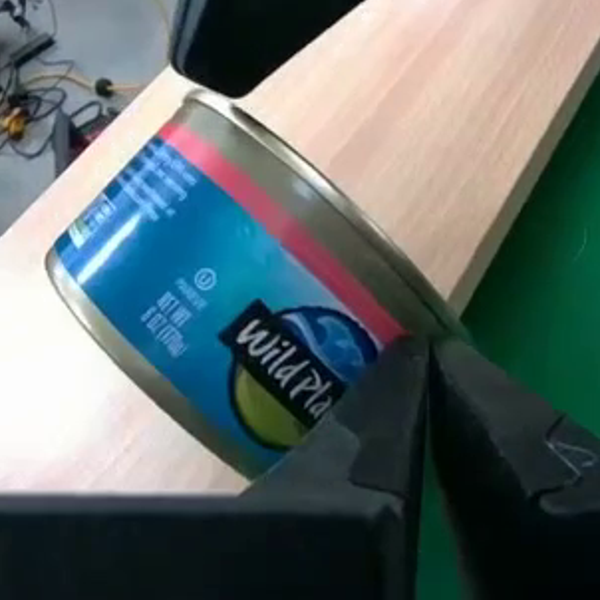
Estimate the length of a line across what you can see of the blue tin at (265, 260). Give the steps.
Physical size ≈ 4.3 cm
Edge pixels: (140, 386), (334, 192)
Size in pixels = √((334 - 140)² + (386 - 192)²) = 274 px
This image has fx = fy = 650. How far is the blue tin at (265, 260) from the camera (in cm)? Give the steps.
Distance from the camera = focal length × physical size / size in pixels = 650 × 4.3 / 274 = 10.2 cm
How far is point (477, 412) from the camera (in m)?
0.076
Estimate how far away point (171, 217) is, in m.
0.102
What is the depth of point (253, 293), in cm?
9.8
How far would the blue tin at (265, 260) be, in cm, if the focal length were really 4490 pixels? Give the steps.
Distance from the camera = focal length × physical size / size in pixels = 4490 × 4.3 / 274 = 70.5 cm
